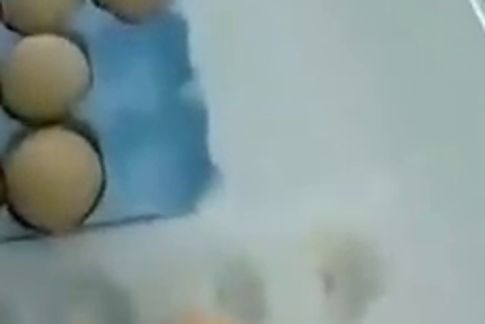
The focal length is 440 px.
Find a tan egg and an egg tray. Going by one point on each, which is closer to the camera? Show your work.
Tan egg: pixel (55, 169), depth: about 16.3 cm
Egg tray: pixel (143, 106), depth: about 19.9 cm
Depths: 16.3 < 19.9
Closer: tan egg
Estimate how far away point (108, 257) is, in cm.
16.9
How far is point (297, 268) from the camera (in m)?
0.18
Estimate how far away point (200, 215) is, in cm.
17.9
